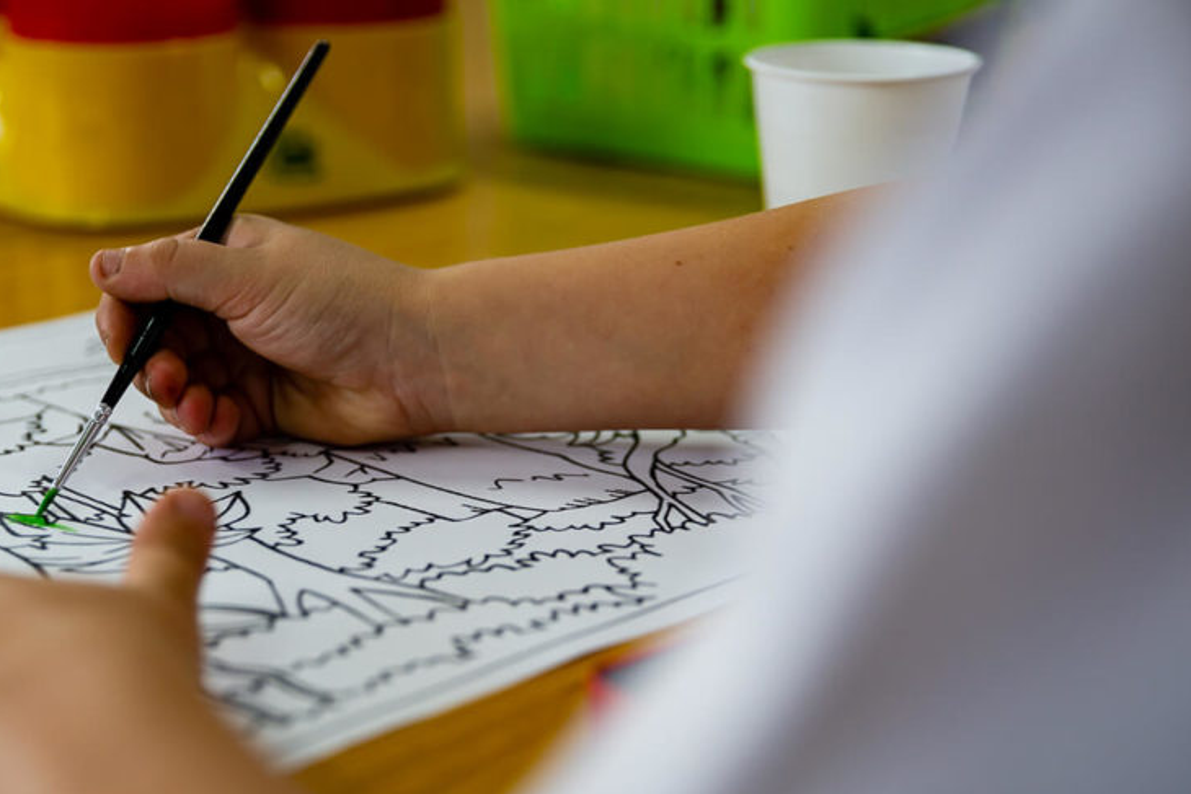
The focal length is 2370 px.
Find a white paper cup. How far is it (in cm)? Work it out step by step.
Pixel: (854, 113)
Edges: (761, 134), (979, 67)
Span in pixels = sqrt((979 - 761)^2 + (134 - 67)^2) = 228 px
Actual span: about 7.2 cm
Depth = focal length * actual span / span in pixels = 2370 * 7.2 / 228 = 74.8 cm
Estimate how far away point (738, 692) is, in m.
0.369
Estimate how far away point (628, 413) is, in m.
0.636
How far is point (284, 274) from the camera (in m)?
0.628
